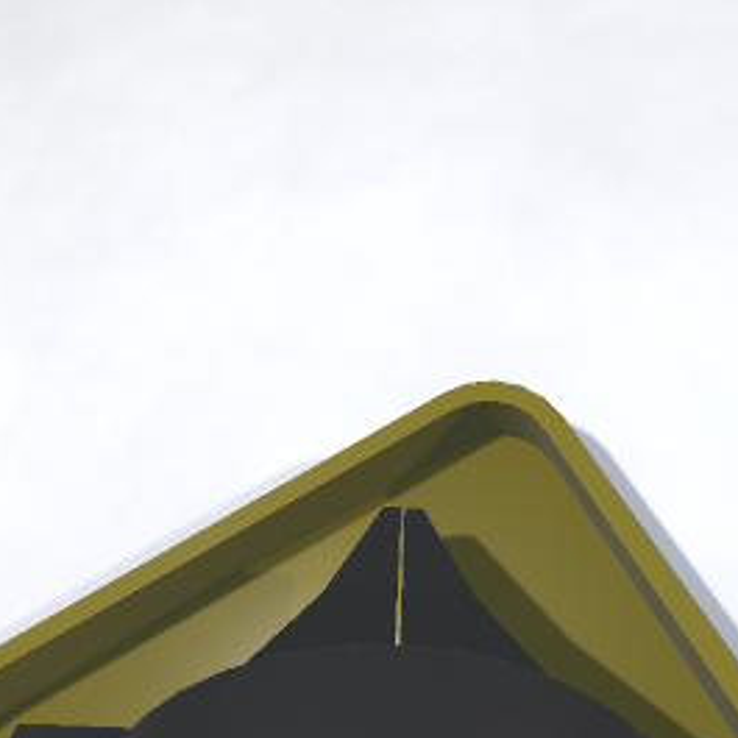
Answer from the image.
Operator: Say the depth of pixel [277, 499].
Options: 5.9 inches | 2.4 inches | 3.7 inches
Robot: 5.9 inches
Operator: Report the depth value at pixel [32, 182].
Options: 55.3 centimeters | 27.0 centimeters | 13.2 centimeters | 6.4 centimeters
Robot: 27.0 centimeters
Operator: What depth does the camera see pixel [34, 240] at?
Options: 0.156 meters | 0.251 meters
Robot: 0.251 meters
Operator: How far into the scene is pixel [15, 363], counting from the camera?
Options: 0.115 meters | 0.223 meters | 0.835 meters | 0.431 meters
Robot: 0.223 meters
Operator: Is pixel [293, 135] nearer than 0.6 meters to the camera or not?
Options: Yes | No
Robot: Yes
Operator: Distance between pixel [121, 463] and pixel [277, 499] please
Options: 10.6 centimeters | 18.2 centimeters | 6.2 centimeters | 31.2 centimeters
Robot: 6.2 centimeters
